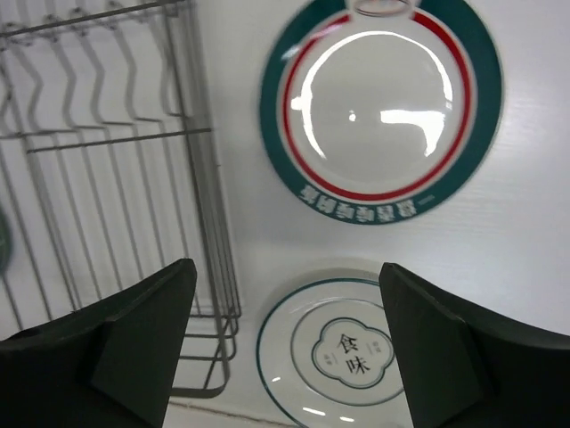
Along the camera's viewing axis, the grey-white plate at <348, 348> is 37 cm out.
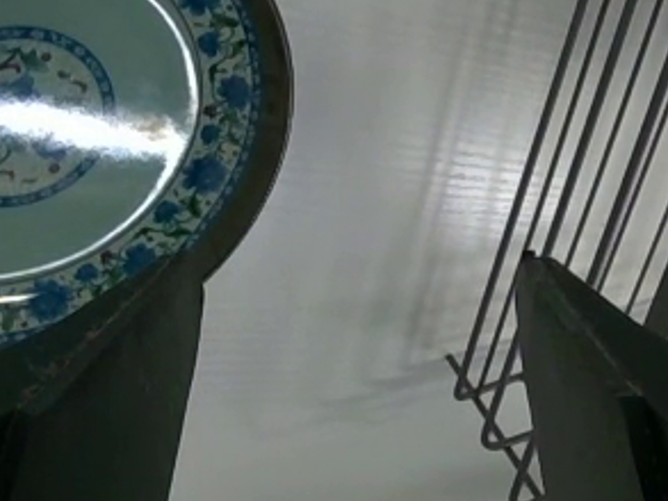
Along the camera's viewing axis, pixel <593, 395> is 9 cm out.
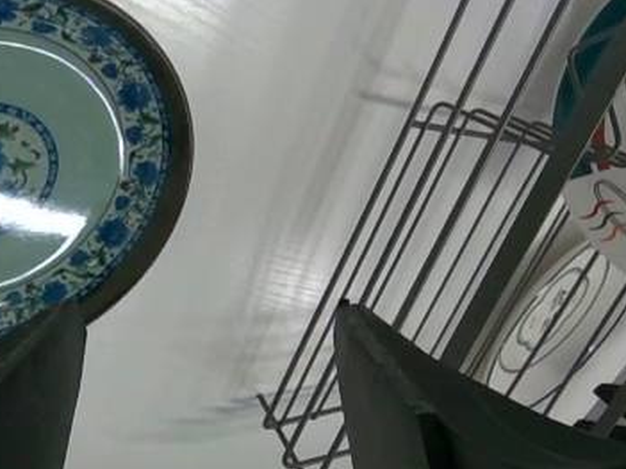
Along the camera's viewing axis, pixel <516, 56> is 39 cm out.
